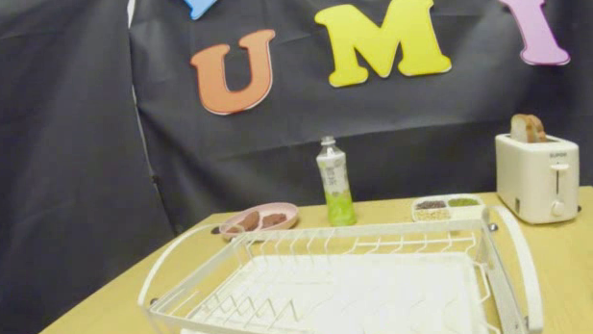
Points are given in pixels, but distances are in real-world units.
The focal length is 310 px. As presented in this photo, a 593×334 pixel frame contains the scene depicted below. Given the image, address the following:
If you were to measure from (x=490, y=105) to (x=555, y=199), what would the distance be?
36.5 cm

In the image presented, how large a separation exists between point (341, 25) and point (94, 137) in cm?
88.0

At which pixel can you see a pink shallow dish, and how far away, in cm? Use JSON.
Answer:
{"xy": [268, 215], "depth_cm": 81.3}

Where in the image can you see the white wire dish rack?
[333,292]

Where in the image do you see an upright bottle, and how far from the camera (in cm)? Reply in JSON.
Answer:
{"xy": [336, 182], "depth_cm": 64.0}

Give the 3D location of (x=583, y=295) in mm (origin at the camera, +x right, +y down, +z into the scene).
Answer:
(339, 156, 213)

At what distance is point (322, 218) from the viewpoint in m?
0.741

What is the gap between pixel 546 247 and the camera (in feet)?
1.176

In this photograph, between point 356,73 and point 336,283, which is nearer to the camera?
point 336,283

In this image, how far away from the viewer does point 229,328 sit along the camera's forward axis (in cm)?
25.7

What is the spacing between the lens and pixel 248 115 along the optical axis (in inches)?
37.25

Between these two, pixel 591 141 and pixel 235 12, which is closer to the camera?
pixel 591 141

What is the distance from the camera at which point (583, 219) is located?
406 millimetres

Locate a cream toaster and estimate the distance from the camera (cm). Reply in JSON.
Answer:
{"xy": [537, 176], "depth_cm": 42.9}

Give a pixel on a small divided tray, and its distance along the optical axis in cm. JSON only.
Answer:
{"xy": [448, 207], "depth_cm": 61.0}

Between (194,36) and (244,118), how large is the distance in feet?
1.403

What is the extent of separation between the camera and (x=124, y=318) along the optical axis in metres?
0.421

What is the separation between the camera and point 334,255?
1.610 ft

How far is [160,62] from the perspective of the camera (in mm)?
1037

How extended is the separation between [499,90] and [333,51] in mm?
463

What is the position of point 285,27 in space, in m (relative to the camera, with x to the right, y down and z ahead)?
(-0.049, -0.492, 0.853)

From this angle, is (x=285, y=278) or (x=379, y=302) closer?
(x=379, y=302)
